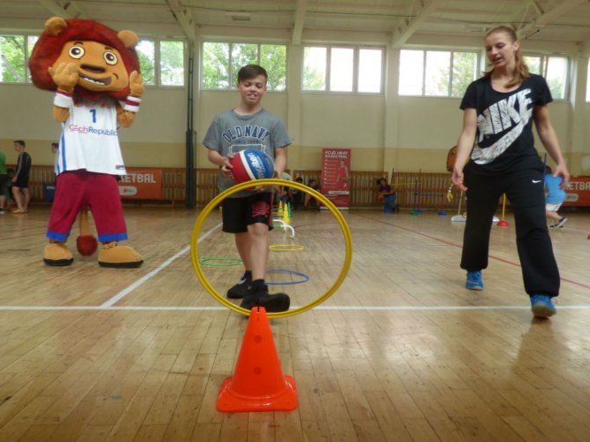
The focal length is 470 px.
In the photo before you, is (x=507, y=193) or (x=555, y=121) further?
(x=555, y=121)

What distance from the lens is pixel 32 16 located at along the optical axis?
1652 centimetres

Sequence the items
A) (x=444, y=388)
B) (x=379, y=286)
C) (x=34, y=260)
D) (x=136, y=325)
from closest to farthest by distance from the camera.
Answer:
(x=444, y=388)
(x=136, y=325)
(x=379, y=286)
(x=34, y=260)

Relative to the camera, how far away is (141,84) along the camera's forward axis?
497cm

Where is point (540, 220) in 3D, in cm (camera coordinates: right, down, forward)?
(150, 0, 287)

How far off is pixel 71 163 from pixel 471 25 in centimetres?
1583

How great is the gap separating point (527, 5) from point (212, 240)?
44.4ft

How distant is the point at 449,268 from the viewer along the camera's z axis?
4.89 metres

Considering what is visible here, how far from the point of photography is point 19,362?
6.73ft

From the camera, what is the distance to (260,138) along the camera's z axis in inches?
122

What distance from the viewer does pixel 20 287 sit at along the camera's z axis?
11.8 ft

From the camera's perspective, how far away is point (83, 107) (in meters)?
4.58

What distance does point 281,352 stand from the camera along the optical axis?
2249 mm

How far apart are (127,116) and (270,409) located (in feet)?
12.9

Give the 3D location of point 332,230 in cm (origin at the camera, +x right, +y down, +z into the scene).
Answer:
(74, 18, 937)

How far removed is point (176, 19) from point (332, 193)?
7.91m

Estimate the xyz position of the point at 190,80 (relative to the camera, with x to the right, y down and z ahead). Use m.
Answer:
(-3.76, -5.08, 17.11)

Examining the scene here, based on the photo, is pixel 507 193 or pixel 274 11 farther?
pixel 274 11

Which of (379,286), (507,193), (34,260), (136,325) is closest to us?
(136,325)

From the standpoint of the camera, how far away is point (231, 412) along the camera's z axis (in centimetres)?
163

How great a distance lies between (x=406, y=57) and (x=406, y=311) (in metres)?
16.7

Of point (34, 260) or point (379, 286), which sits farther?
point (34, 260)

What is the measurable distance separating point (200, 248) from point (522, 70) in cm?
447
